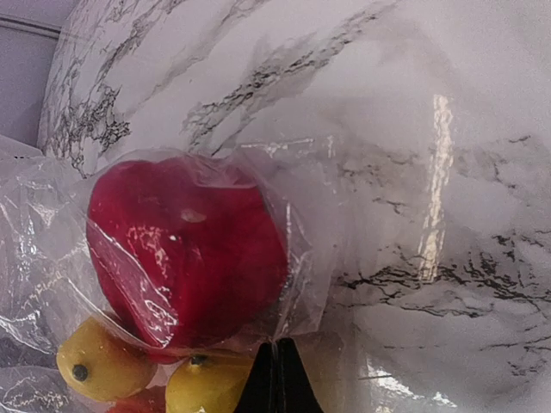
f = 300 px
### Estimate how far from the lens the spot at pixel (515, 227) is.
0.071m

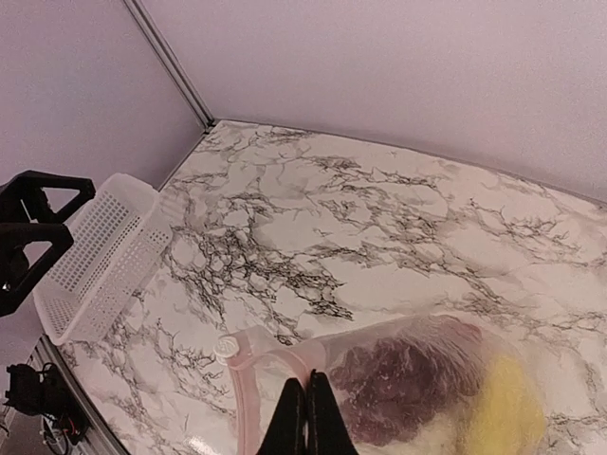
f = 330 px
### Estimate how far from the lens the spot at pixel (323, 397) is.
0.078m

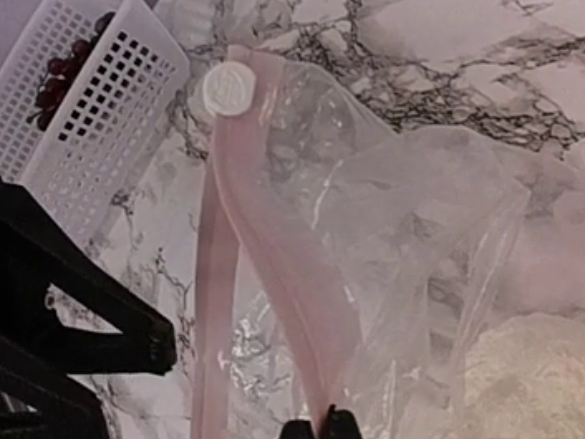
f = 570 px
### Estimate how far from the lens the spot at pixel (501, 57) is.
0.314m

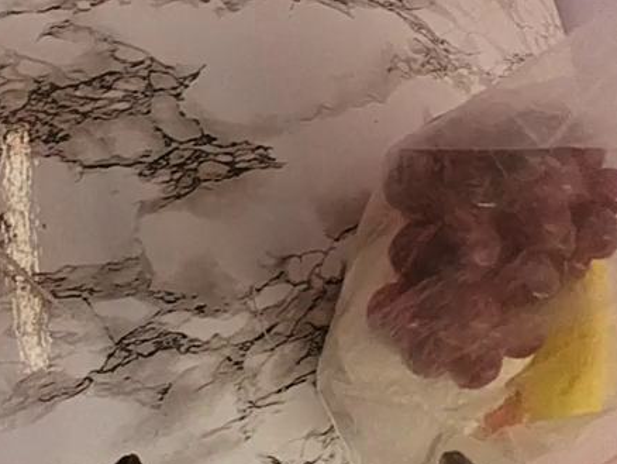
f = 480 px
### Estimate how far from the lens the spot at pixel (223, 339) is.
0.189m

